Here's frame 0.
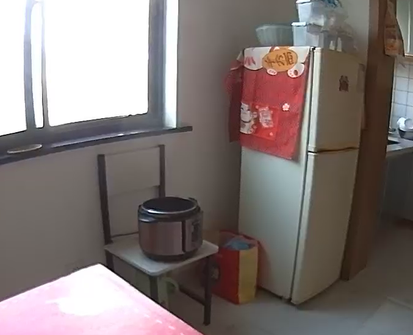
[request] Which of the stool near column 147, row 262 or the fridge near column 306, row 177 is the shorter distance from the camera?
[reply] stool
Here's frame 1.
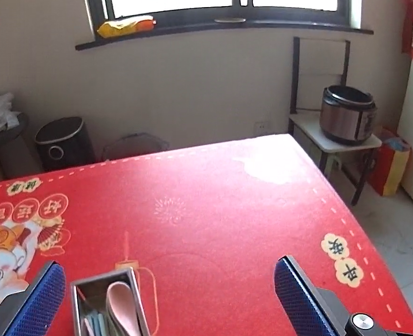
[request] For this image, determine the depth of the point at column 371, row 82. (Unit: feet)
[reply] 5.0
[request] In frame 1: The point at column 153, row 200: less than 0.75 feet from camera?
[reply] no
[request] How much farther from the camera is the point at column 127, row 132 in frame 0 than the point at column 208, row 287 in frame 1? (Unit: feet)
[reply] 4.3
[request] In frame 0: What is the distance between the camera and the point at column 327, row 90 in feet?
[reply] 5.5
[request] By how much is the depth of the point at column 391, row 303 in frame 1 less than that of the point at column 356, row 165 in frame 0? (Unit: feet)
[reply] 5.5
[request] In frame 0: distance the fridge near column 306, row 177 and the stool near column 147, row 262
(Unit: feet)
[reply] 2.8
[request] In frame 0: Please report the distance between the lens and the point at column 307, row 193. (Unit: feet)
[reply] 5.8
